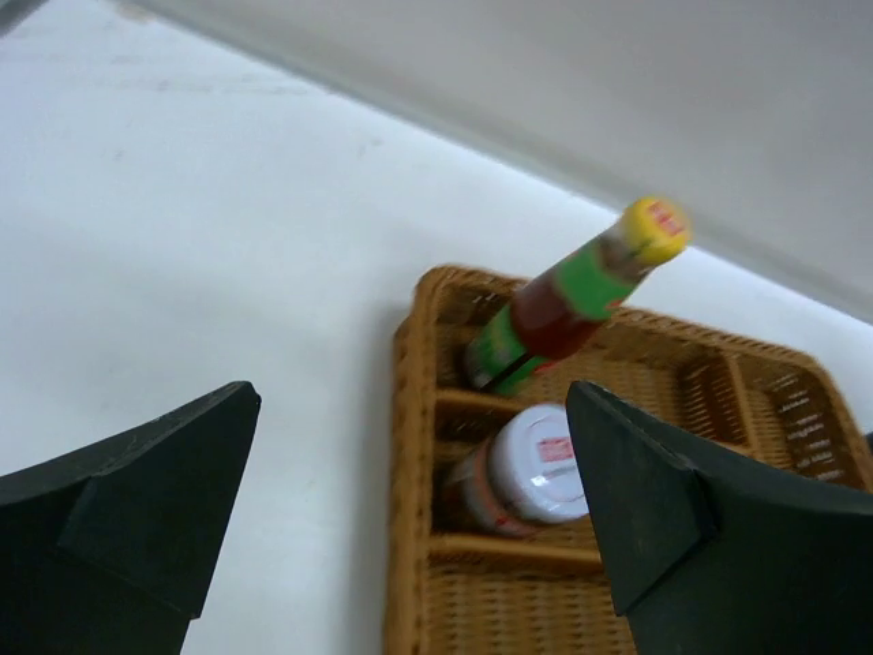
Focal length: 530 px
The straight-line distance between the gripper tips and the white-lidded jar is 140mm.
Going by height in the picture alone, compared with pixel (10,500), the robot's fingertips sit higher.
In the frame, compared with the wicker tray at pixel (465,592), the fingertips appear higher.
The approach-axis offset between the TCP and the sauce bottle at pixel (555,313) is 118mm.
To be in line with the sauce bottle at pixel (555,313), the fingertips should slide 78mm right.
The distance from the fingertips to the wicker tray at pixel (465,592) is 225mm.
